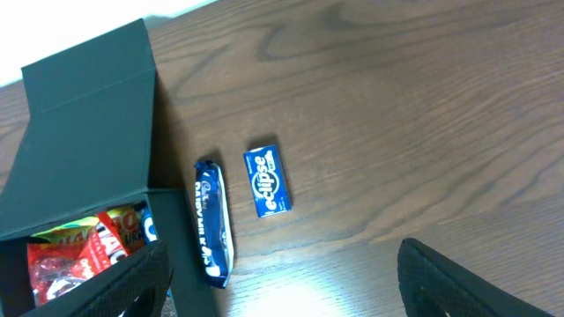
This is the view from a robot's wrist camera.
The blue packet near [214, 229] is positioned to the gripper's left.
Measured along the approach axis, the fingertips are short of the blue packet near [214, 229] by 19.4 centimeters.
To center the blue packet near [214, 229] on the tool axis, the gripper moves 7.6 centimeters left and 14.3 centimeters down.
